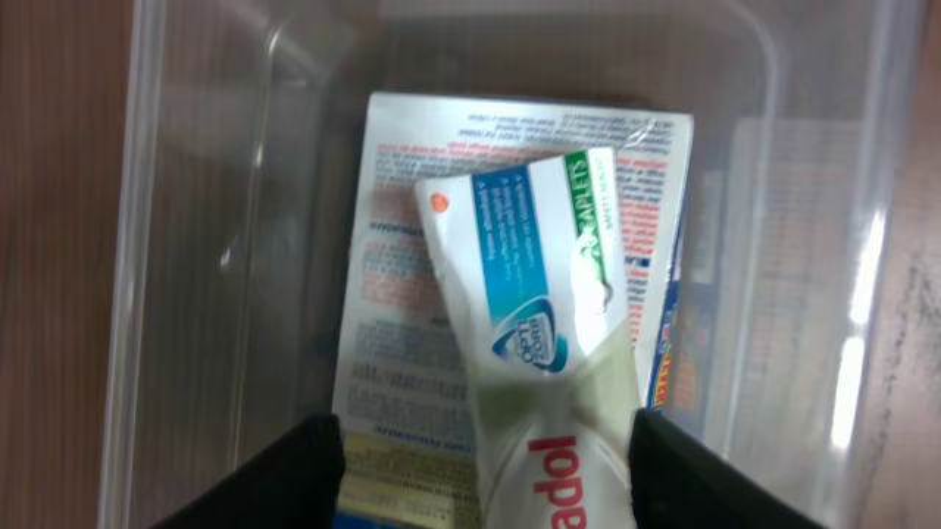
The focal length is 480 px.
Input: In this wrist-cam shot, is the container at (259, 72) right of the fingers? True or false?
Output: False
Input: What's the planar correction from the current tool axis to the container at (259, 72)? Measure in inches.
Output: Left: 3.6in and up: 2.2in
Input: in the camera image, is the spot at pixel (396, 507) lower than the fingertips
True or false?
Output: True
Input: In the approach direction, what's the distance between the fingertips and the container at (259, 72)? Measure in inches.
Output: ~5.8in
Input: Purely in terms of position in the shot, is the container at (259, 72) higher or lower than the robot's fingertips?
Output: Higher
